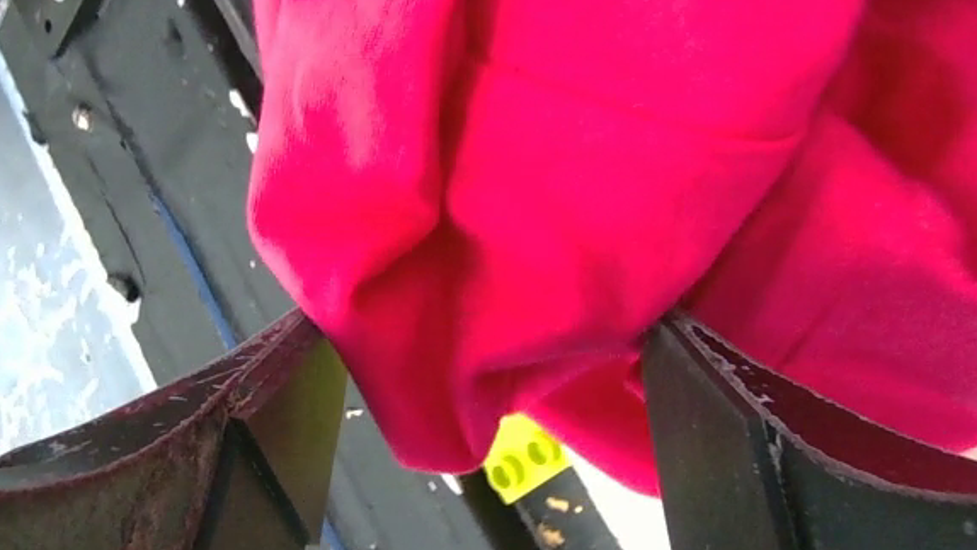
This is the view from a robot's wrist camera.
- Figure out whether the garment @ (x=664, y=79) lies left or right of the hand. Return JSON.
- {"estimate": "right"}
